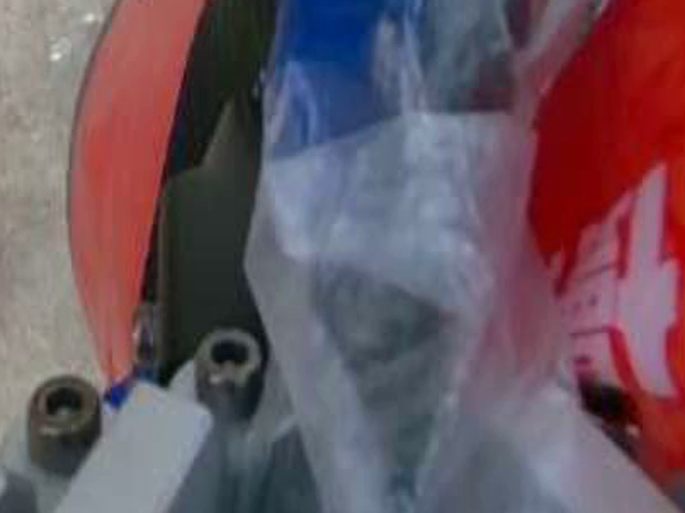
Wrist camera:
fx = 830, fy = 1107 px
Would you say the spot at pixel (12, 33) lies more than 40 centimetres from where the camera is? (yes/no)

Yes

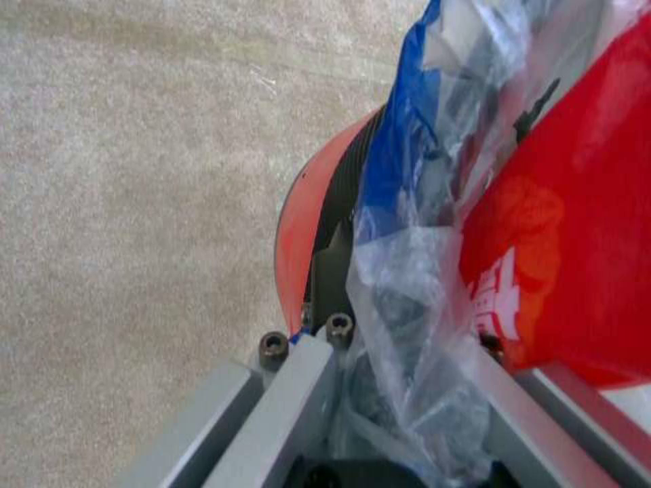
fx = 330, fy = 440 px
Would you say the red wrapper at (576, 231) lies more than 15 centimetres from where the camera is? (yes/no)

No

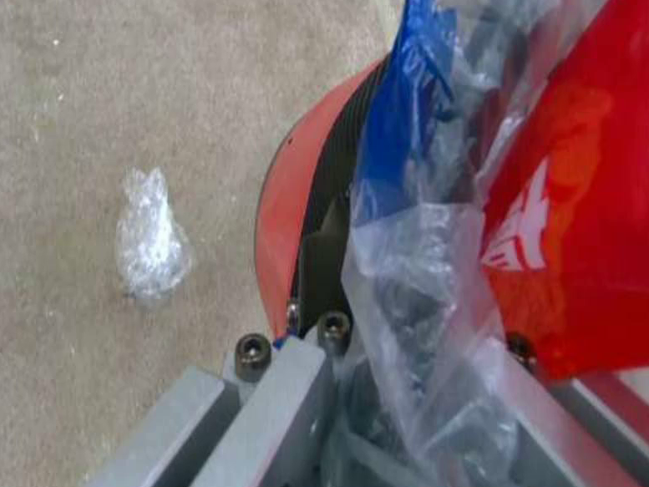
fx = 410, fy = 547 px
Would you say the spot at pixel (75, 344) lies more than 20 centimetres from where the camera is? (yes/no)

Yes

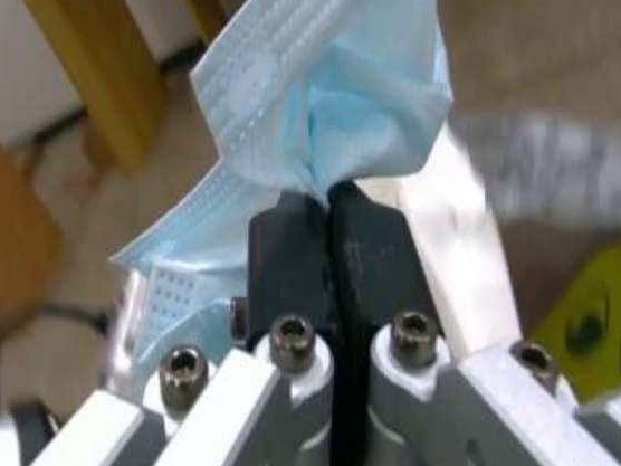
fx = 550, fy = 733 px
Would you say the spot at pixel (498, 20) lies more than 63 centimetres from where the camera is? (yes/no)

Yes

